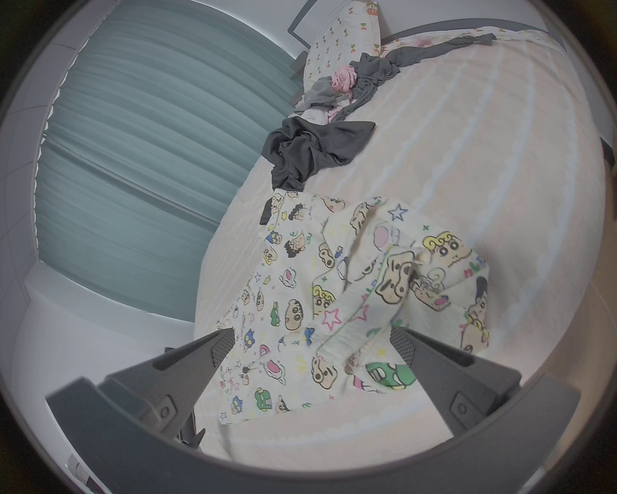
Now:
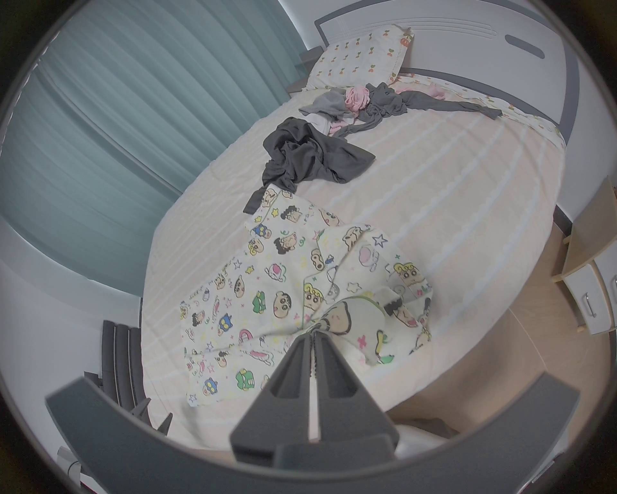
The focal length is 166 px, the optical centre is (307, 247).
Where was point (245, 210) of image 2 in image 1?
[261, 222]
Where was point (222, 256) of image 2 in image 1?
[247, 272]
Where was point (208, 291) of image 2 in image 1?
[237, 308]
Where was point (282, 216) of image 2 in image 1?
[290, 217]
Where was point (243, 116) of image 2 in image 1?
[259, 141]
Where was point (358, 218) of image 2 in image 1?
[368, 194]
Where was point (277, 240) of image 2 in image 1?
[287, 244]
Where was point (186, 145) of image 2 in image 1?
[214, 180]
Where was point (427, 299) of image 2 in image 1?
[480, 280]
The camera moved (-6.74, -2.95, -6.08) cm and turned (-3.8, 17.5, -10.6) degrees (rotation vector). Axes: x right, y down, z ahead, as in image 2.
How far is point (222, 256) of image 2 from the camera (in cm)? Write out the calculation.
Same point in image 1: (247, 272)
Lens distortion: too large to triangulate
Estimated depth ≈ 46.4 cm
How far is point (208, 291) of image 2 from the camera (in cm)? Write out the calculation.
Same point in image 1: (237, 308)
Lens distortion: too large to triangulate
Estimated depth ≈ 42.6 cm
